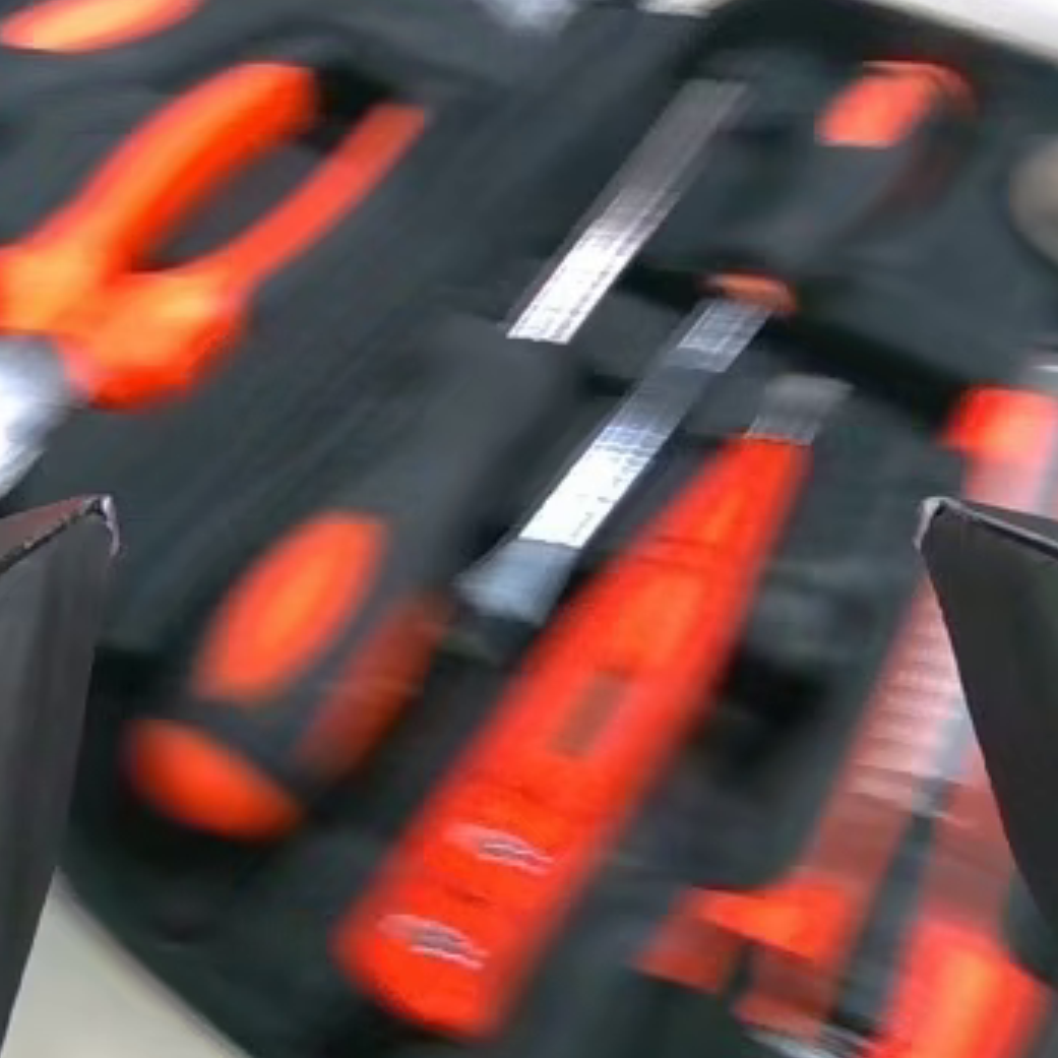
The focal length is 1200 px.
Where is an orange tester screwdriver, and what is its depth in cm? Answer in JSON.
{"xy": [461, 910], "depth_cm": 14.6}
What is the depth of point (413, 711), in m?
0.17
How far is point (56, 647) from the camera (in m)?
0.09
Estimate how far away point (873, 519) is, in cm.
18.8
